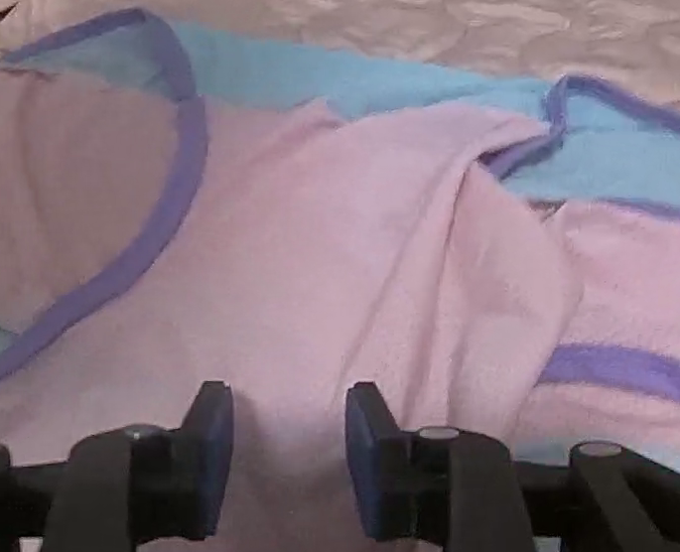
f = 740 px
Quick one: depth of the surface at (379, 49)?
Approx. 360 mm
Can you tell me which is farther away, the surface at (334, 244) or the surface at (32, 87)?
The surface at (32, 87)
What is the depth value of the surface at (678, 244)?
Approx. 232 mm
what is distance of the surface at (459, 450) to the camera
Approx. 97 mm
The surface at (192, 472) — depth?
Approx. 95 mm
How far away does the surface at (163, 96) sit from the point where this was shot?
Approx. 328 mm
